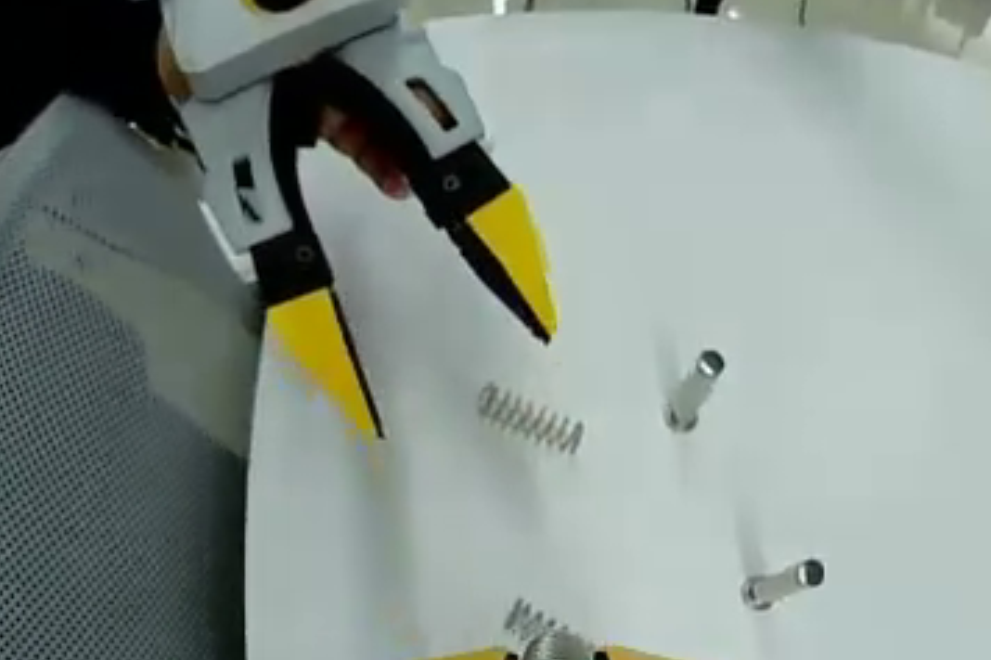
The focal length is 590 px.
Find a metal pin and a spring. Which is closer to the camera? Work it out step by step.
Metal pin: at (694, 391), depth ≈ 25.6 cm
Spring: at (502, 407), depth ≈ 29.2 cm
Compare the depths: 25.6 < 29.2
Closer: metal pin
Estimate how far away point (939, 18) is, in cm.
215.6
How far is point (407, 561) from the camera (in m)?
0.257
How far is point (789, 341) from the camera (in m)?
0.314
